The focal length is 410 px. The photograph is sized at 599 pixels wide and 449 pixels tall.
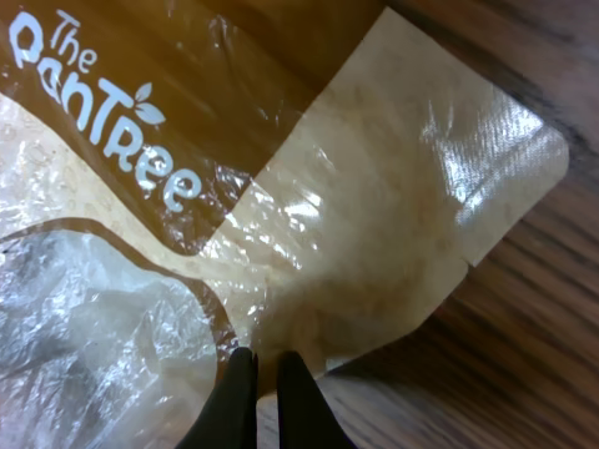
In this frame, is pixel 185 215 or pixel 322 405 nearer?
pixel 322 405

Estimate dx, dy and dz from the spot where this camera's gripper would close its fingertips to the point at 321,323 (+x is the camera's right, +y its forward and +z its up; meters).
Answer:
(0.010, 0.000, 0.011)

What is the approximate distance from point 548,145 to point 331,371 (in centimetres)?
7.0

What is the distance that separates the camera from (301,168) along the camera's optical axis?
0.092 metres

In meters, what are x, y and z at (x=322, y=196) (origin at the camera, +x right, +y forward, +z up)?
(0.005, 0.090, 0.006)

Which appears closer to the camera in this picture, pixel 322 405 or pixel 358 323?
pixel 322 405

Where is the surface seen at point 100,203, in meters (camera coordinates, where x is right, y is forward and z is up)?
(-0.051, 0.101, 0.005)

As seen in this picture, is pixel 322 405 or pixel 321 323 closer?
pixel 322 405

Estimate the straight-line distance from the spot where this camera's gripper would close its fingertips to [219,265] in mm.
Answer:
29

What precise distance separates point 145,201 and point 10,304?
5.3 cm

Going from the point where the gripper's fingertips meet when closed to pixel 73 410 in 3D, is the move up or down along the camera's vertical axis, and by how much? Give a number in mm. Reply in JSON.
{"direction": "down", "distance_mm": 18}

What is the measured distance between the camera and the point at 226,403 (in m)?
0.067

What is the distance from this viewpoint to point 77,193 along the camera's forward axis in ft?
0.334

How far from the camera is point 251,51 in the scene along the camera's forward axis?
0.294 feet

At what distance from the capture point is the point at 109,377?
10.8 centimetres

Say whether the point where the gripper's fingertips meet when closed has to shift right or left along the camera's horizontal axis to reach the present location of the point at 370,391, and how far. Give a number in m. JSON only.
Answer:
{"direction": "right", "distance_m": 0.022}

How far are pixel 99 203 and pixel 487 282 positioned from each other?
0.094m

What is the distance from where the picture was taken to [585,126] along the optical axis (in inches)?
2.98

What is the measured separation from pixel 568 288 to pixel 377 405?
5.1 centimetres

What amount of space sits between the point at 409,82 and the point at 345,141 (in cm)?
1.8

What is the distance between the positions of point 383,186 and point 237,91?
3.9 centimetres

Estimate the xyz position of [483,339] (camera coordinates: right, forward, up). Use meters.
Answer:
(0.040, 0.090, -0.025)

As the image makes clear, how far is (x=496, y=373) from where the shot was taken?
0.091 m

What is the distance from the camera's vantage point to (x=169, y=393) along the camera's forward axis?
0.105m

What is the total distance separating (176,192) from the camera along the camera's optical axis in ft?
0.311
